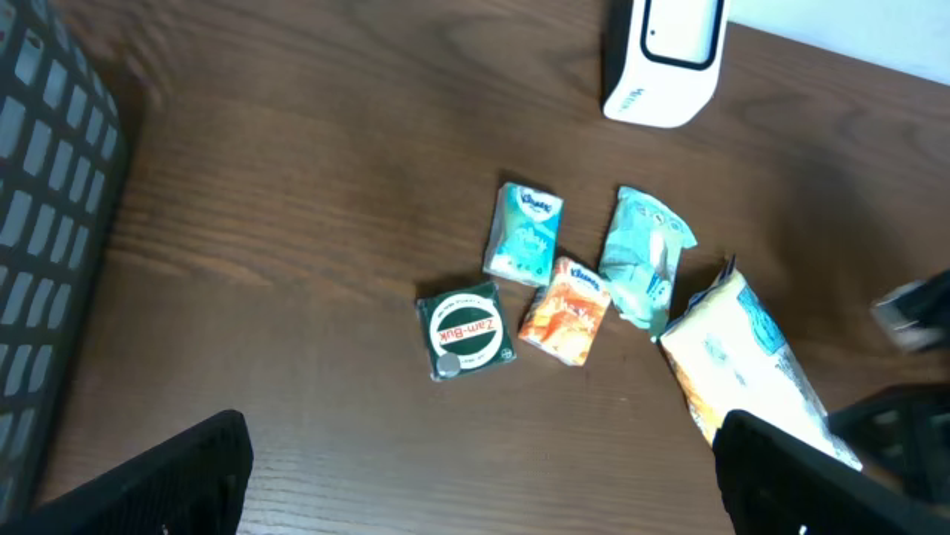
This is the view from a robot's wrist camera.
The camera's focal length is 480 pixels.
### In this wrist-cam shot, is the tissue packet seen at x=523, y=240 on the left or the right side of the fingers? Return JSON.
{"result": "right"}

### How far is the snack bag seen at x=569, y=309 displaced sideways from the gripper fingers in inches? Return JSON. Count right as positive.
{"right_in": 2.7}

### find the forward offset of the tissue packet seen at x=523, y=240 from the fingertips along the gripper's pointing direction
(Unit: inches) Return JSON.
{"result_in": 10.9}

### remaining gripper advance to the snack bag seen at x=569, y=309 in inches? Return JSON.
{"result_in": 10.0}

